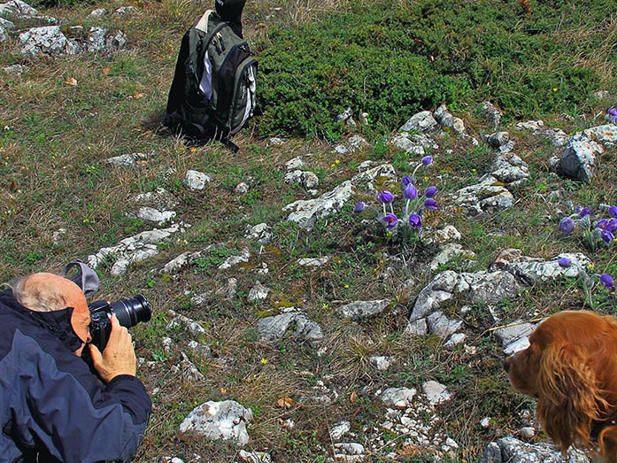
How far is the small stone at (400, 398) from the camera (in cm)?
369.7
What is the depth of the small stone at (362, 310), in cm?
439.5
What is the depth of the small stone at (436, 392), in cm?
368.9
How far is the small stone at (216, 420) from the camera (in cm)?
358.4
